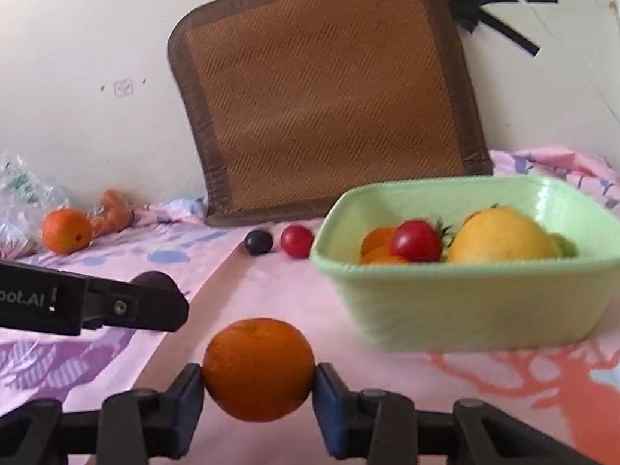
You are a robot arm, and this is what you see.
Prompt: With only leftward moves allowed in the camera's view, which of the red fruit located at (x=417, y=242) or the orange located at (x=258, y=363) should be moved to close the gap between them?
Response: the red fruit

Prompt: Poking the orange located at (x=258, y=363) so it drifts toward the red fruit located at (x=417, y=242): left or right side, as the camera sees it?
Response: left

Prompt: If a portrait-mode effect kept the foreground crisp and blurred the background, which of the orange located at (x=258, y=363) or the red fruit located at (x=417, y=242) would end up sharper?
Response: the orange

